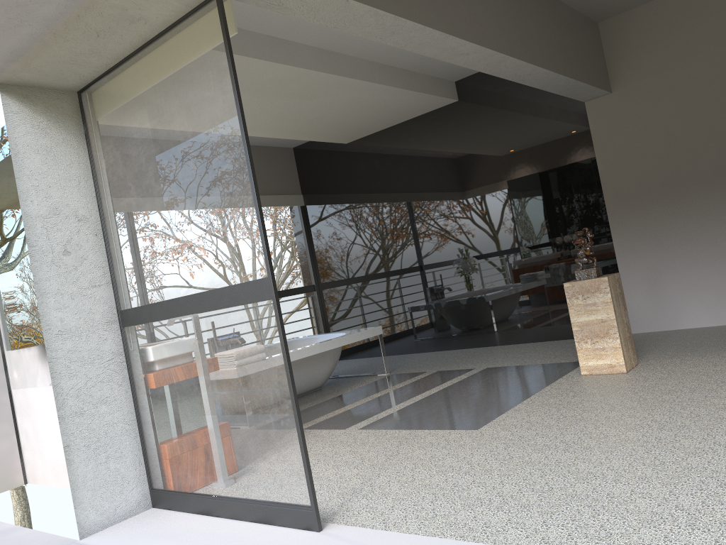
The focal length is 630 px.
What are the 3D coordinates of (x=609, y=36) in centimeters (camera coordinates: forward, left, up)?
(598, -234, 218)

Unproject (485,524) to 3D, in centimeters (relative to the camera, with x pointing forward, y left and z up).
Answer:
(238, -46, -98)

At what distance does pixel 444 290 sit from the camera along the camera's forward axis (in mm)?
7417

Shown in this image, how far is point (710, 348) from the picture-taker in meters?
4.76

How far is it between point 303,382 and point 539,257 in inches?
110

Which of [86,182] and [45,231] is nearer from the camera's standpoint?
[45,231]

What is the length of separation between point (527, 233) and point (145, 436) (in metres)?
5.02

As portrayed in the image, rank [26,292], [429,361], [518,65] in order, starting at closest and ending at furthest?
[26,292], [518,65], [429,361]

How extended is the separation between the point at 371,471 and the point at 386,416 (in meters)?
1.26

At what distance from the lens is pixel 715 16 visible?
5.43 meters

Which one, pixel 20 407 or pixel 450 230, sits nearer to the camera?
pixel 20 407

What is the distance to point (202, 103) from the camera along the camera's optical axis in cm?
429

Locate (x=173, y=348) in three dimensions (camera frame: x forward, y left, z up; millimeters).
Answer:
(2410, 727, -316)

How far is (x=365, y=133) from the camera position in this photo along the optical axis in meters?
7.78

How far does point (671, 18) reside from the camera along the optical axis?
564 centimetres

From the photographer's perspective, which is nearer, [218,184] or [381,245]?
[218,184]

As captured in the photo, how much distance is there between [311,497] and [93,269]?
1730mm

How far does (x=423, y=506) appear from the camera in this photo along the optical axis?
2.68m

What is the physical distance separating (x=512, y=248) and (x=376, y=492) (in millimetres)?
4346

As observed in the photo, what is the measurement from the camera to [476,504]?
2.59 m

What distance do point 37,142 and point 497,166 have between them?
189 inches

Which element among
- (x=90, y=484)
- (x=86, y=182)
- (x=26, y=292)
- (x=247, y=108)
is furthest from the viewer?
(x=247, y=108)

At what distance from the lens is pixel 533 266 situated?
6.69 m
